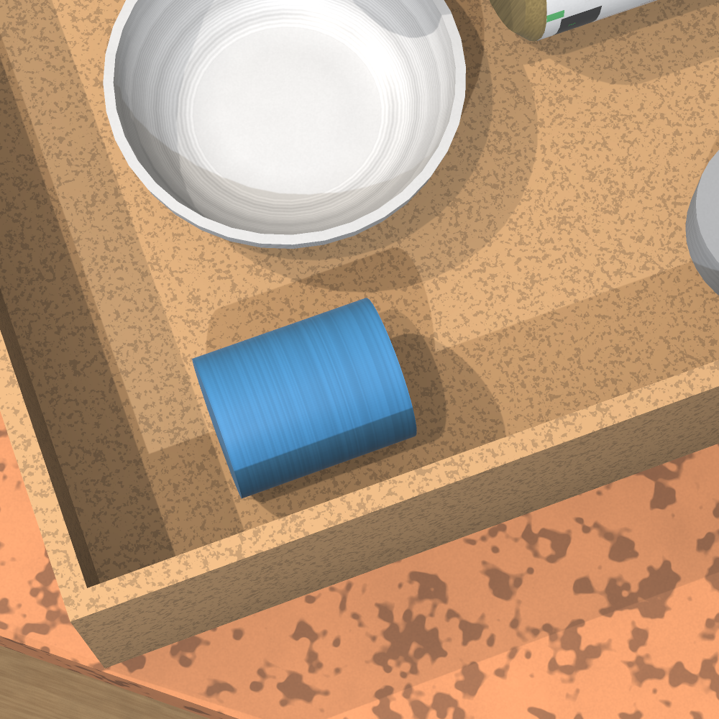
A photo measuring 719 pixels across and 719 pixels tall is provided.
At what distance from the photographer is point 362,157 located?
61.1 centimetres

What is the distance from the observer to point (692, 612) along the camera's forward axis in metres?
0.576

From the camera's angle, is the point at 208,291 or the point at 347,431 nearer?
the point at 347,431

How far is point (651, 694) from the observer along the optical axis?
1.867ft

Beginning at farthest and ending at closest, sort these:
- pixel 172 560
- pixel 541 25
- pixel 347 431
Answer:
pixel 541 25 → pixel 347 431 → pixel 172 560

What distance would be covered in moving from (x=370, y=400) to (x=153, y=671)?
101mm

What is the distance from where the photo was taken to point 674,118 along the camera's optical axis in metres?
0.620

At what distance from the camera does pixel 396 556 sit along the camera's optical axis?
1.882 feet

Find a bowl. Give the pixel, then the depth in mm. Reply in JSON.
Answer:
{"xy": [284, 110], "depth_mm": 615}

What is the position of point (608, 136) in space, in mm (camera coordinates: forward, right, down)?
(618, 76, -69)

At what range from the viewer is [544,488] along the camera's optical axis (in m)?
0.560

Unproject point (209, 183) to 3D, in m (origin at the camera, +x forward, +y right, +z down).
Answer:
(0.605, -0.045, -0.053)

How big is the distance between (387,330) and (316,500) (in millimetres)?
56

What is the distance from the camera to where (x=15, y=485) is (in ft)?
1.924

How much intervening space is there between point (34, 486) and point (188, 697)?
0.094 meters

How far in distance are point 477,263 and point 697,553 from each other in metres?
0.108

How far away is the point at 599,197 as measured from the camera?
61.1cm

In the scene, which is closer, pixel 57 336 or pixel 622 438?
pixel 622 438
